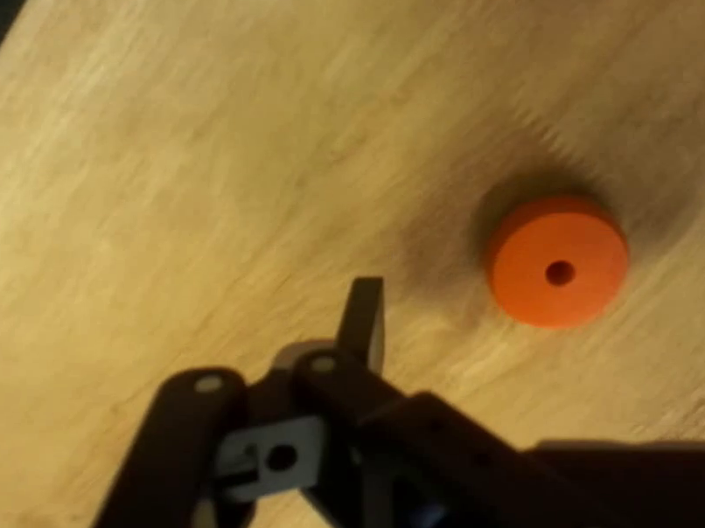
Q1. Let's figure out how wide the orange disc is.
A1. 3.6 cm

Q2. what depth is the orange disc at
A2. 16.2 cm

